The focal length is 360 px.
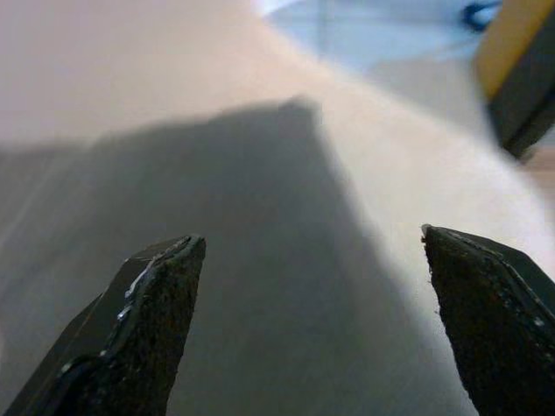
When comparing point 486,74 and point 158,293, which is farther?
point 486,74

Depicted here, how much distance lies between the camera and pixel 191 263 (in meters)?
0.09

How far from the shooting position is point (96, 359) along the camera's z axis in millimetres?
57

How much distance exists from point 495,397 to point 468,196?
0.901ft

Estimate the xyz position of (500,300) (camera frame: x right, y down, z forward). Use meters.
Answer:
(0.042, 0.018, 0.067)

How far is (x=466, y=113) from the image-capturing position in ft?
3.00

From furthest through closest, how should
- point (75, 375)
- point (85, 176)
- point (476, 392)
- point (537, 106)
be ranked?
point (537, 106), point (85, 176), point (476, 392), point (75, 375)

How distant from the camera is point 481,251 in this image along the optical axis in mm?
79

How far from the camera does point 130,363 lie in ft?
0.20

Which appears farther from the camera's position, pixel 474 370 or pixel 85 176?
pixel 85 176

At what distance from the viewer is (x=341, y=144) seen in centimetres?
34.4

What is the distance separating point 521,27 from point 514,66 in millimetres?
88

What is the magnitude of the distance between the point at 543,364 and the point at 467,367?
23 mm

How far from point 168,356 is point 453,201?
0.957 feet

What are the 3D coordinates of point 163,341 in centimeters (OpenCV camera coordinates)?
(-2.4, 2.8, 7.6)

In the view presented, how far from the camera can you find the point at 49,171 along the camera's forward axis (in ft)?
0.89

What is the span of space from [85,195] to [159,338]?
23.9 centimetres

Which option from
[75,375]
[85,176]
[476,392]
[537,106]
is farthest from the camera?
[537,106]

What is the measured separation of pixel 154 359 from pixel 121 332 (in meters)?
0.01

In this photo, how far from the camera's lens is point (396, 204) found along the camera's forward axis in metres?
0.31

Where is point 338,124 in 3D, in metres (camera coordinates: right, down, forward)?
(0.061, -0.083, 0.355)

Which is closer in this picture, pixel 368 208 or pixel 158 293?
pixel 158 293

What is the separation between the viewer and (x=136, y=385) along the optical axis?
6.4 cm
